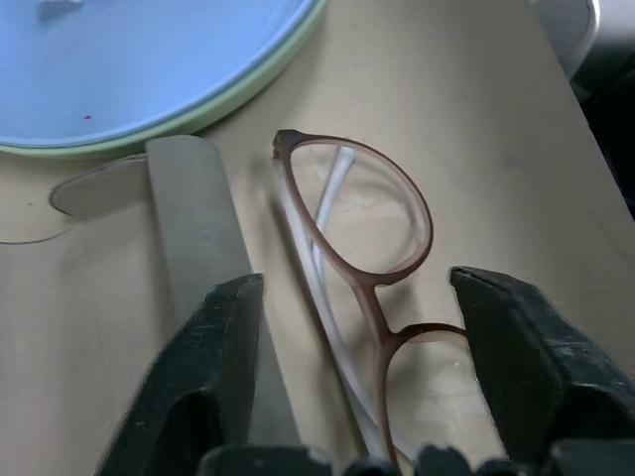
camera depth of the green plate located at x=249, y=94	13.7 cm
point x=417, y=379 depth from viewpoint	10.9 cm
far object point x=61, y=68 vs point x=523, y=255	point x=61, y=68
